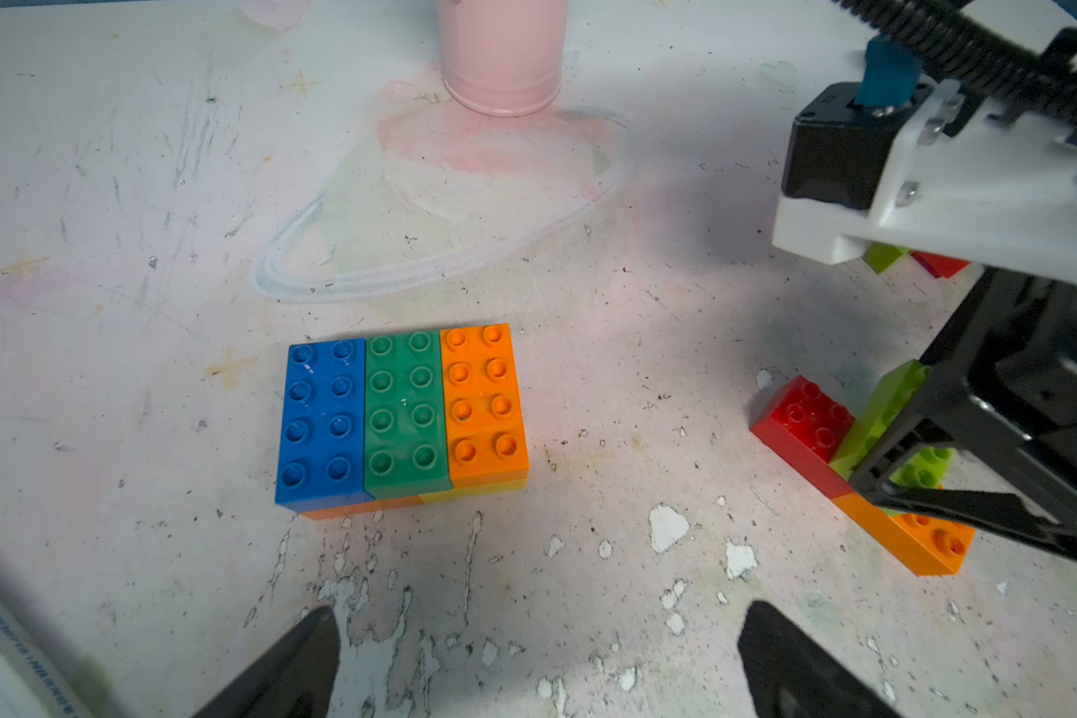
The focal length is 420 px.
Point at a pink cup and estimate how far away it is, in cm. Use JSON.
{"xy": [499, 39], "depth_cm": 26.6}
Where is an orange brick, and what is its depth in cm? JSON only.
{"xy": [920, 545], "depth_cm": 17.6}
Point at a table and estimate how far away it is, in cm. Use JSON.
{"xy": [153, 201], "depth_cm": 25.5}
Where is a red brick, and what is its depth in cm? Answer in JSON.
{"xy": [802, 425], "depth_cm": 20.0}
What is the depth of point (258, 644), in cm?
16.8
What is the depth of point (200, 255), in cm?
24.2
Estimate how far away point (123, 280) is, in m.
0.232
